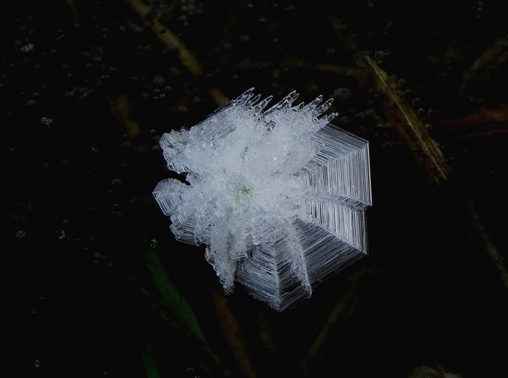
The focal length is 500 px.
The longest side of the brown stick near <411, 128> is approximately 1.7 cm.
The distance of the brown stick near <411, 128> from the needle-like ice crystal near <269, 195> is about 2.0 cm.
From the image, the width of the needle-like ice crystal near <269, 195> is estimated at 2.4 cm.
